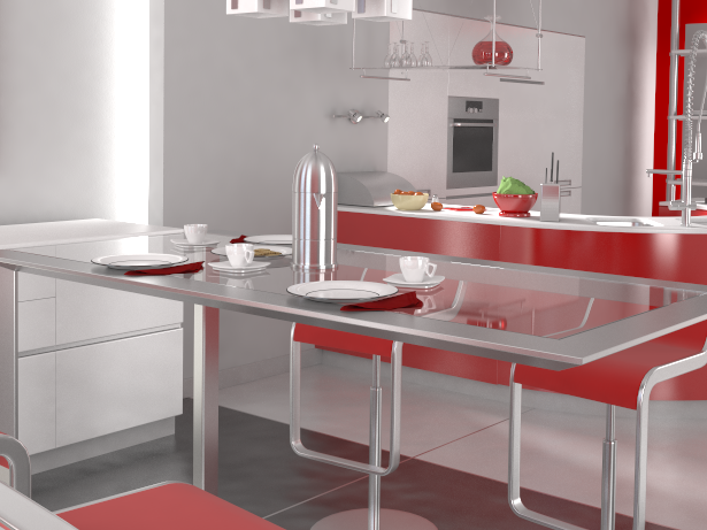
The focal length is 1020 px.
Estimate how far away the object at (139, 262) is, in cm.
234.1
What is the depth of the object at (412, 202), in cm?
540.3
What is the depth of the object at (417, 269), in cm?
212.8
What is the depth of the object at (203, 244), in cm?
272.8
